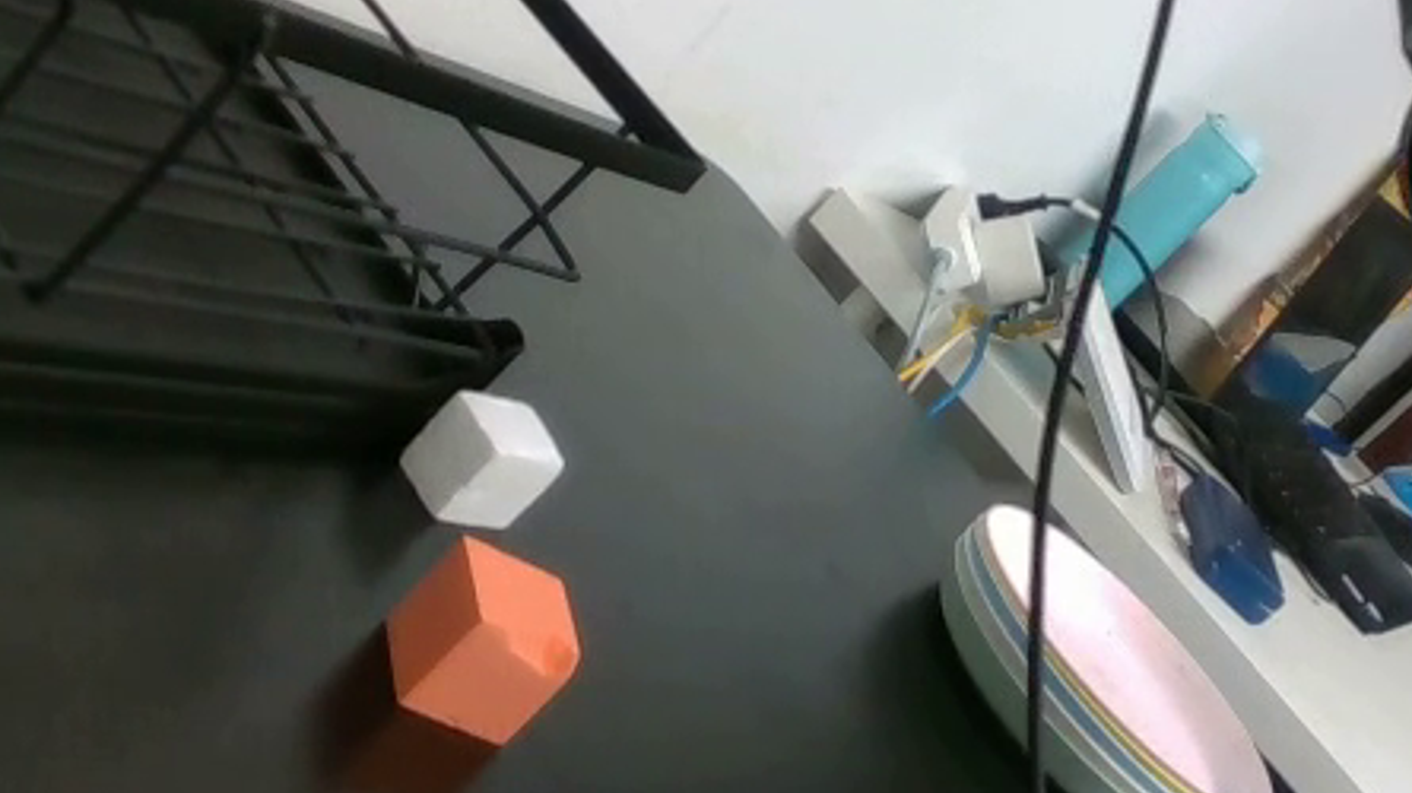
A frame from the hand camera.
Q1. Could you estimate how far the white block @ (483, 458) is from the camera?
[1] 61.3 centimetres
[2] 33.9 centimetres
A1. 1

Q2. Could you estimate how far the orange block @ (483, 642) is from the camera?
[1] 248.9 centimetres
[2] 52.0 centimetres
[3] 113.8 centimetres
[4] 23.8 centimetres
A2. 2

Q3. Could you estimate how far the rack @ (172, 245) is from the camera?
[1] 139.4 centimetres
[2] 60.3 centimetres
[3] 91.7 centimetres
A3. 2

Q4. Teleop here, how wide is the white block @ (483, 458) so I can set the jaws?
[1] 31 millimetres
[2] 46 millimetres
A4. 2

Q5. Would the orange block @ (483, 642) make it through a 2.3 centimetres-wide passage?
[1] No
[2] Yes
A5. 1

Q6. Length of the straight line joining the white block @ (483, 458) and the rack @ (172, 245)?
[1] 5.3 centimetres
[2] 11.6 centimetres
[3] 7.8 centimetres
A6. 2

